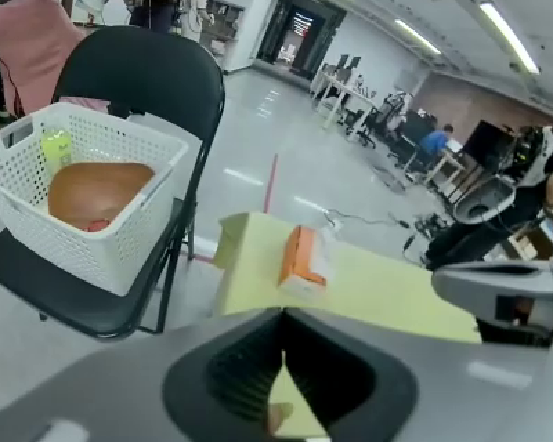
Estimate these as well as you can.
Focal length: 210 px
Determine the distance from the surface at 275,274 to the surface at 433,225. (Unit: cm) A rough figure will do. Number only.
241
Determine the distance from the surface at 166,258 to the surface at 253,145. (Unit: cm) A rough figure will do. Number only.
154
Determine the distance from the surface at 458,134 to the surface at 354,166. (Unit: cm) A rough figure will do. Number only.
318
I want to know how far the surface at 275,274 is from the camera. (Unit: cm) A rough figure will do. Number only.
47
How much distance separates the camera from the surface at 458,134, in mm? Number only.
3302
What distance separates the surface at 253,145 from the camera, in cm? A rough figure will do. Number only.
178
